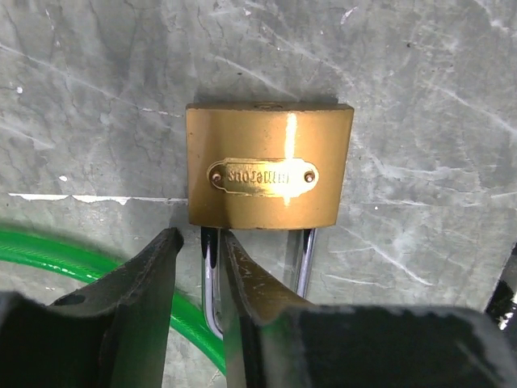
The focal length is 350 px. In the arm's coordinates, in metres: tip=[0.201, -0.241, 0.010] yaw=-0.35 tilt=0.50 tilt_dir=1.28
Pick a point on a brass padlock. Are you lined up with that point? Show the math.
Brass padlock: at (266, 147)
Where the gripper would land: (198, 237)
Gap right in the image ≈ 0.024 m
Gap up in the image ≈ 0.045 m
Image right, in the arm's axes = (cos(yaw), sin(yaw)) = (cos(-0.35), sin(-0.35)) = (0.939, -0.343)
Image up, in the arm's axes = (-sin(yaw), cos(yaw)) = (0.343, 0.939)
Move = gap right × image right + gap up × image up = 0.024 × (0.939, -0.343) + 0.045 × (0.343, 0.939) = (0.038, 0.034) m
Target = tip + move = (0.201, -0.241) + (0.038, 0.034) = (0.239, -0.207) m
Distance to move = √(0.038² + 0.034²) = 0.051 m
Lined up (within 0.02 m)? 0.051 ≥ 0.02, so no
